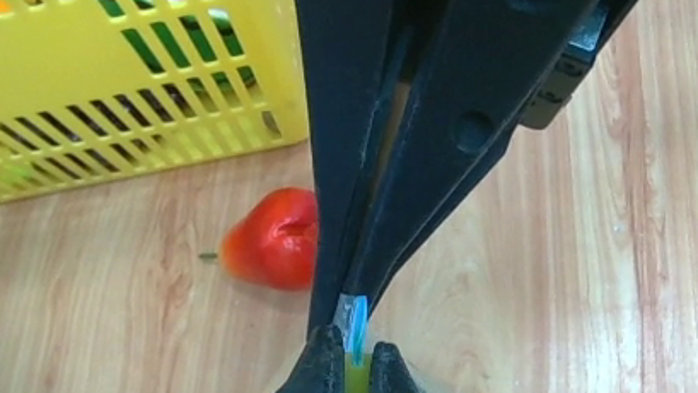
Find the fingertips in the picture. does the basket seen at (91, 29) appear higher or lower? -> The basket seen at (91, 29) is higher in the picture.
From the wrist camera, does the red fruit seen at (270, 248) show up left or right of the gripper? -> It's left for the red fruit seen at (270, 248).
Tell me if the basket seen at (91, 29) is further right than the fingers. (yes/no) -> No
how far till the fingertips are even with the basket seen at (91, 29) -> Around 20.8 cm forward.
